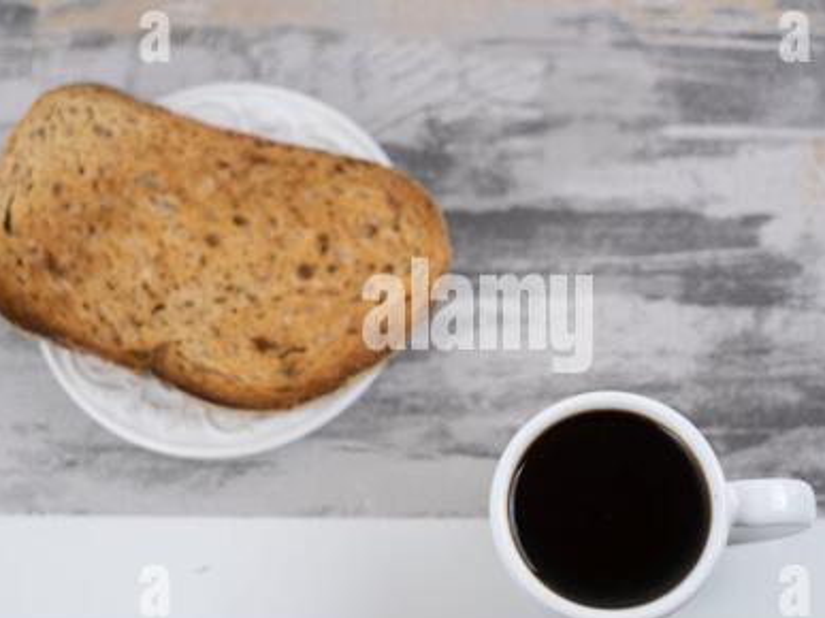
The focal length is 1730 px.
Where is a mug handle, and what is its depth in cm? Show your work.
Position in the image: (770, 508)
Opposite edges: (732, 514), (815, 501)
Span in pixels = sqrt((815 - 732)**2 + (514 - 501)**2) = 84 px
Actual span ~ 2.7 cm
Depth = focal length * actual span / span in pixels = 1730 * 2.7 / 84 = 55.6 cm
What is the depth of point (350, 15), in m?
0.697
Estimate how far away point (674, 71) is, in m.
0.698
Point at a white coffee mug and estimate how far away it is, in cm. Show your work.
Position in the image: (725, 508)
Opposite edges: (491, 503), (815, 512)
Span in pixels = sqrt((815 - 491)**2 + (512 - 503)**2) = 324 px
Actual span ~ 10.4 cm
Depth = focal length * actual span / span in pixels = 1730 * 10.4 / 324 = 55.5 cm
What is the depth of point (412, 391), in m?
0.672
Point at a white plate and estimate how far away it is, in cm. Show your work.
Position in the image: (178, 408)
Opposite edges: (169, 450), (293, 92)
Span in pixels = sqrt((293 - 169)**2 + (450 - 92)**2) = 379 px
Actual span ~ 14.1 cm
Depth = focal length * actual span / span in pixels = 1730 * 14.1 / 379 = 64.4 cm
